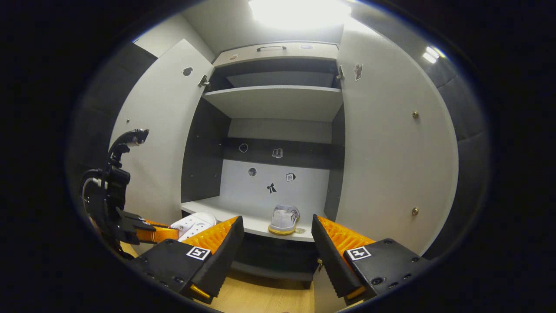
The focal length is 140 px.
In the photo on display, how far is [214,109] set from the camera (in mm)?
490

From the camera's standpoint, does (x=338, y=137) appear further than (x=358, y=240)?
Yes

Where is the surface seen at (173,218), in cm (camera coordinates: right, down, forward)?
(-33.4, 21.1, 30.1)

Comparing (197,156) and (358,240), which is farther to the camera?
(197,156)

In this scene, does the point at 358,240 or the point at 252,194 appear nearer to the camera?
the point at 358,240

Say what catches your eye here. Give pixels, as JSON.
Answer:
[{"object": "sneaker", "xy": [193, 222]}]

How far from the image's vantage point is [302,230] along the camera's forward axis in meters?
0.327

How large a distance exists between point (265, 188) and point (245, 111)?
0.382 m

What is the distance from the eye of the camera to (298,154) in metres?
0.575

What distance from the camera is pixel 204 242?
0.081m

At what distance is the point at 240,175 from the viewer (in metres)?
0.600

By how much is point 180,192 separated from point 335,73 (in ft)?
2.330

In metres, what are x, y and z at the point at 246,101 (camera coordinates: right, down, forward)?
(-0.121, -0.242, 0.457)

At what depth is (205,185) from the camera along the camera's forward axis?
1.633 feet

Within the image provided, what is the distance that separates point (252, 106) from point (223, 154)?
28.7 cm

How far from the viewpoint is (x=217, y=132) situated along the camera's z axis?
1.792ft

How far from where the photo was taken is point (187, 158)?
0.387m

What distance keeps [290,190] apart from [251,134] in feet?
1.071
